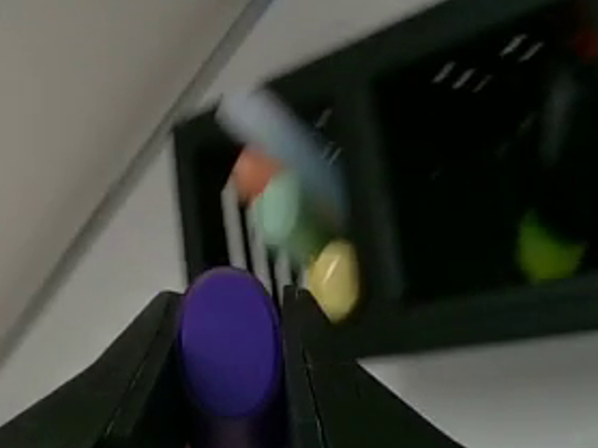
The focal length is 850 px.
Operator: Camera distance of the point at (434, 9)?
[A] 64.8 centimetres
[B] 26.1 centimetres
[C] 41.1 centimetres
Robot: B
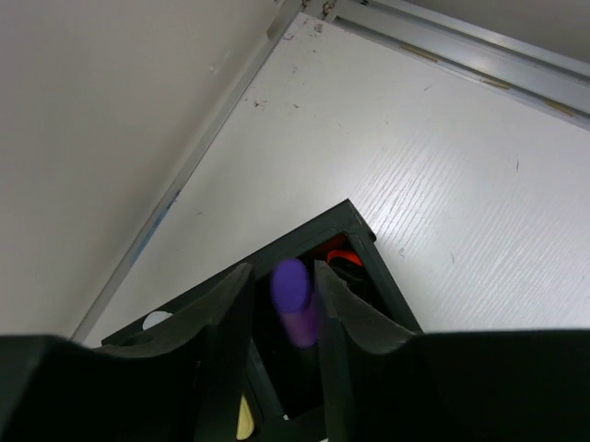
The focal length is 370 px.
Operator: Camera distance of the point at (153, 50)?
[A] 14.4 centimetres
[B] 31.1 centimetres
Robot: B
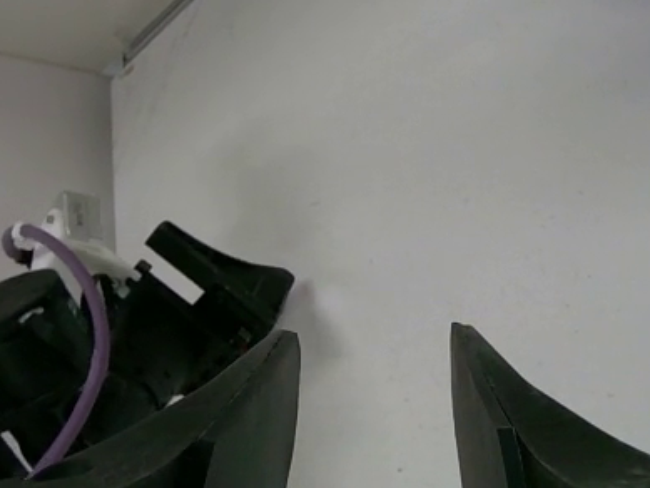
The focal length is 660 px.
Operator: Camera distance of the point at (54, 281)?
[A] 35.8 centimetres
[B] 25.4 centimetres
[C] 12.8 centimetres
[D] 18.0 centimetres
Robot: A
